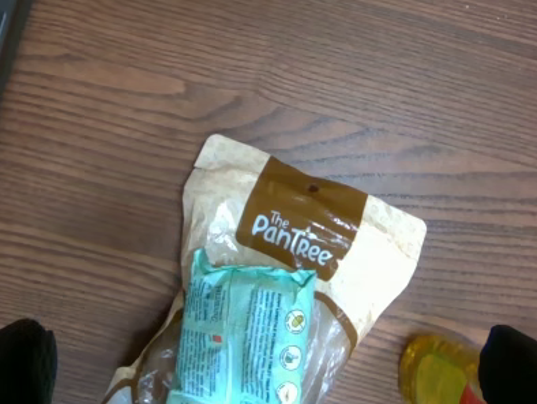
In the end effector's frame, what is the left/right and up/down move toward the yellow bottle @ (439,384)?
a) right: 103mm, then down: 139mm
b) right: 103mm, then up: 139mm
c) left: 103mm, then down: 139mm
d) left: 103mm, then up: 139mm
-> a
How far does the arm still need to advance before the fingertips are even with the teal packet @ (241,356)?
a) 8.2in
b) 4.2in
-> b
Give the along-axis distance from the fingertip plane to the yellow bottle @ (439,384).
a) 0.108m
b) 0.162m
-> a
